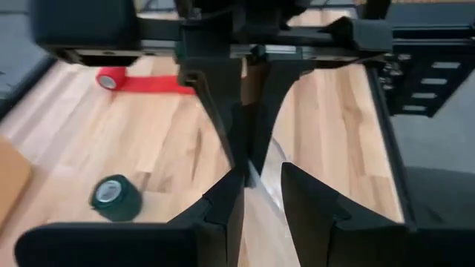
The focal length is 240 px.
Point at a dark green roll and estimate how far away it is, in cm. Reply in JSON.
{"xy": [116, 196], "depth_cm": 30.6}
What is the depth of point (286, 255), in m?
0.298
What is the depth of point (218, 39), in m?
0.118
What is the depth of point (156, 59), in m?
0.564
